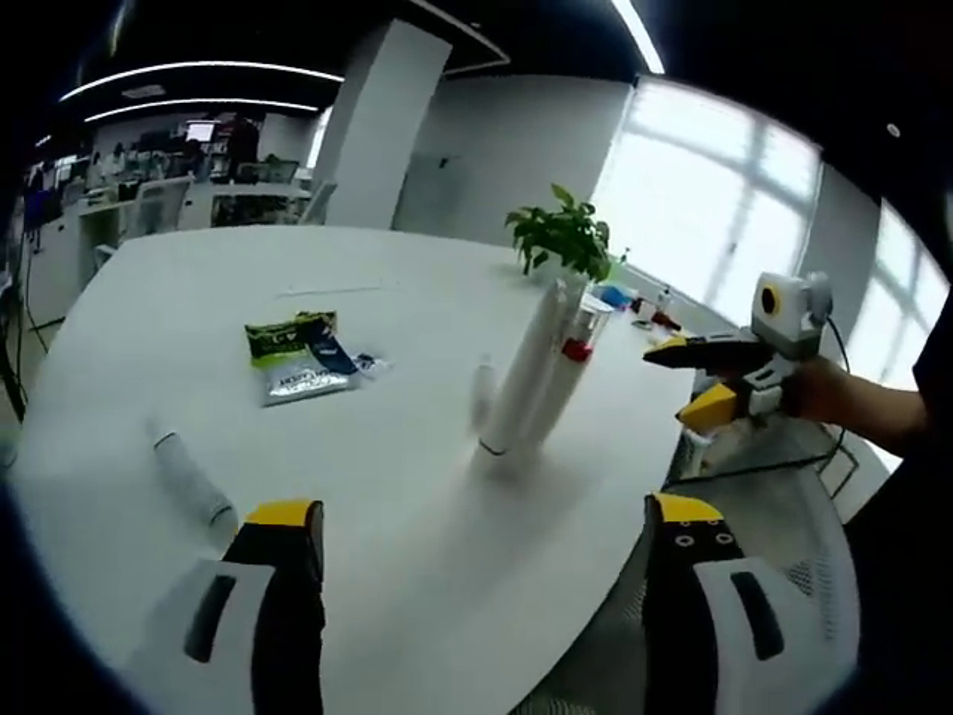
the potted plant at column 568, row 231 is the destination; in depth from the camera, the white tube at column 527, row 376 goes farther
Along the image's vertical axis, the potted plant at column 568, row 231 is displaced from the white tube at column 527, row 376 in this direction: up.
